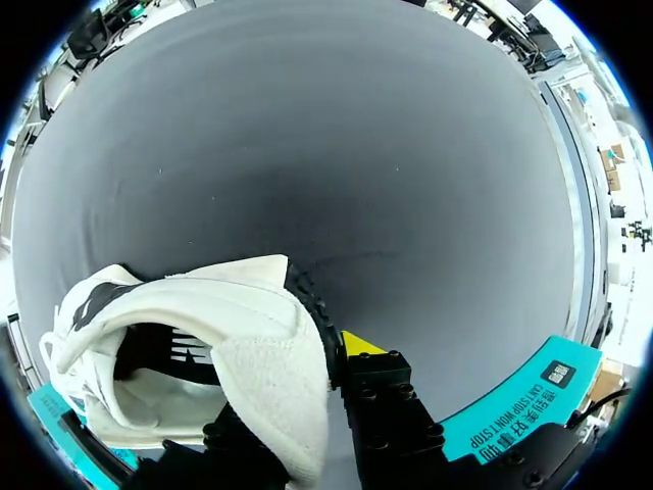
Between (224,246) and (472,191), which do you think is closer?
(224,246)

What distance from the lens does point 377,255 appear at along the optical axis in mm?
151

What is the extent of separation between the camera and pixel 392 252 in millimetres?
153

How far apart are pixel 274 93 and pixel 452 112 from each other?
177 mm

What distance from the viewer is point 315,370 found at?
0.07 m

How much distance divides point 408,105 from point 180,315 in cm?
22.5

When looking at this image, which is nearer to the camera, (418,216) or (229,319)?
(229,319)

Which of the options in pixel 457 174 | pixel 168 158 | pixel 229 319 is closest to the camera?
pixel 229 319

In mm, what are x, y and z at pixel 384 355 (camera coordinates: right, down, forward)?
(27, 49, 88)

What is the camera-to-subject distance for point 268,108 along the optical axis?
14.1cm

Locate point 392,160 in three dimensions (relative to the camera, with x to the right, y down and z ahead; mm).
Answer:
(53, -70, 153)

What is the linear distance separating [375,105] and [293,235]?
13.2 cm

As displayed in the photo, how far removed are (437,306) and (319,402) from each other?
0.440 feet

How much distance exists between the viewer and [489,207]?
0.545 feet

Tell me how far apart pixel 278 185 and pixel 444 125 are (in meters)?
0.17

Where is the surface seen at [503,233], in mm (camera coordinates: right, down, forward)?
(189, -18, 169)

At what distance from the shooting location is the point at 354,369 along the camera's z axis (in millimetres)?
80

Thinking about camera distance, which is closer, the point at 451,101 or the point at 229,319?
the point at 229,319

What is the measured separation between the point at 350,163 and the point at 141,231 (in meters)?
0.18

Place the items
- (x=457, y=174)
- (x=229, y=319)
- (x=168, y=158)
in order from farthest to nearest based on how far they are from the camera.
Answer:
(x=457, y=174), (x=168, y=158), (x=229, y=319)

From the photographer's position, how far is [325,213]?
0.480 feet

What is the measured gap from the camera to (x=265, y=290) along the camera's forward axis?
0.287ft

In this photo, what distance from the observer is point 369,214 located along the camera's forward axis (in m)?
0.15
